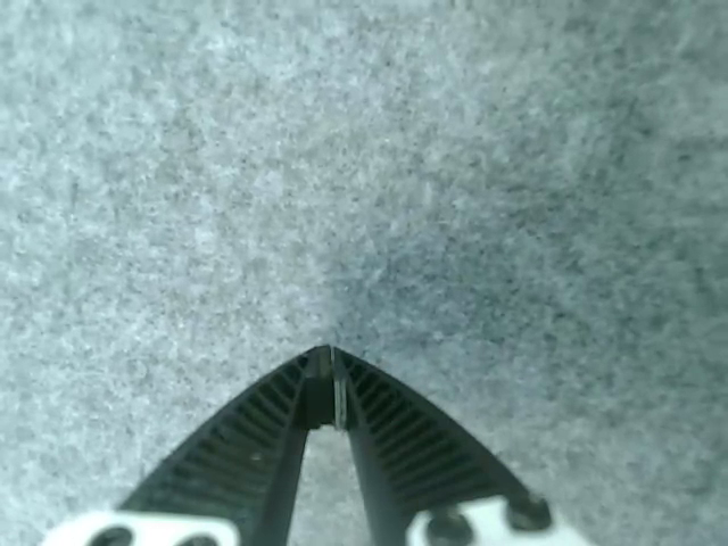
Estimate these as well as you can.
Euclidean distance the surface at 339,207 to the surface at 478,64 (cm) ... 4
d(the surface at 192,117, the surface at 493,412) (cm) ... 10
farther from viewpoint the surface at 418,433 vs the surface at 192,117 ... surface at 192,117
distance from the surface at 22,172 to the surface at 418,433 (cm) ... 11
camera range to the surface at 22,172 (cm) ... 13
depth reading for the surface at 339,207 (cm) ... 12
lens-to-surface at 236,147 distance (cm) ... 12
